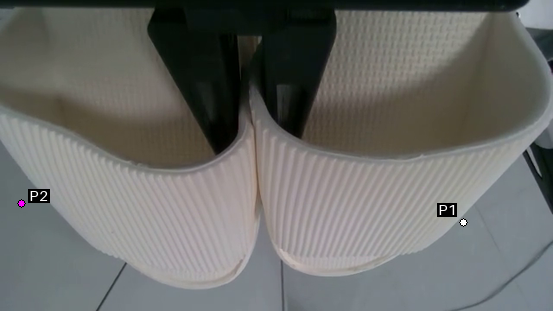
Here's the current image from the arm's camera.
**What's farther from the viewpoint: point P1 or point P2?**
point P1

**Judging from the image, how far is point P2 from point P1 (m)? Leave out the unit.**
1.075

